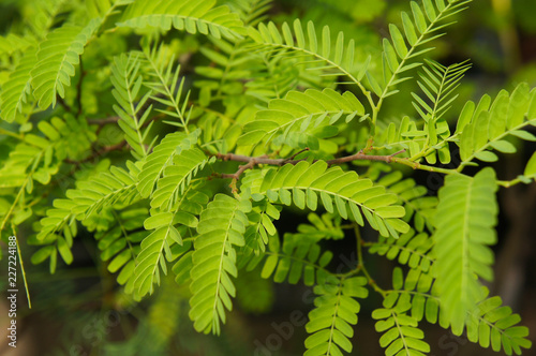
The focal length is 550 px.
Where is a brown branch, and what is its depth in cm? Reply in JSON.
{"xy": [288, 160], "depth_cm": 30.8}
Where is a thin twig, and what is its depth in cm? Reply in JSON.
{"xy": [79, 88], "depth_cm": 36.6}
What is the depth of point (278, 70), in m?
0.371
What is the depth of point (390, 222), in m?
0.284
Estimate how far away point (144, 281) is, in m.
0.289
